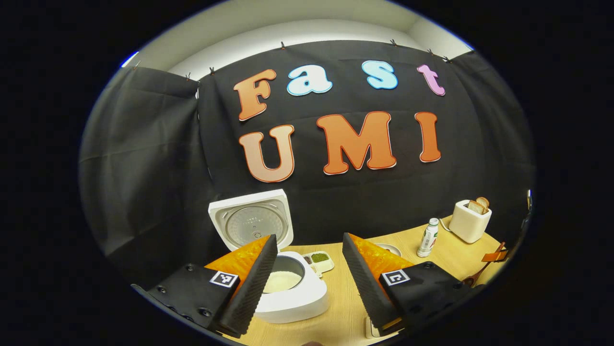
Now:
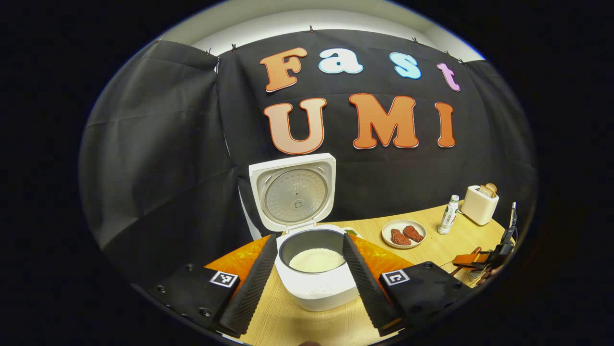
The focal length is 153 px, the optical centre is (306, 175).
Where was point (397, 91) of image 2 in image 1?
[369, 107]
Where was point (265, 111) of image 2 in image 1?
[240, 140]
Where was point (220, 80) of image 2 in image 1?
[200, 107]
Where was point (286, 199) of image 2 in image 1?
[245, 231]
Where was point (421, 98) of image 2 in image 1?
[398, 110]
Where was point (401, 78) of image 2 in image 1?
[374, 91]
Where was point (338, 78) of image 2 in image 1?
[306, 100]
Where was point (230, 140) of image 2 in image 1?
[213, 168]
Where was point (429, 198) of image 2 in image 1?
[413, 216]
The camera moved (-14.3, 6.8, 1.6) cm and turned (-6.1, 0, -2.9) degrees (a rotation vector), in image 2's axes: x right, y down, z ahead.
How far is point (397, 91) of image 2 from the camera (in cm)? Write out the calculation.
Same point in image 1: (369, 107)
Lens distortion: too large to triangulate
Depth by eye ≈ 57.6 cm
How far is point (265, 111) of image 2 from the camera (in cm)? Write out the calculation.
Same point in image 1: (240, 140)
Lens distortion: too large to triangulate
Depth by eye ≈ 77.6 cm
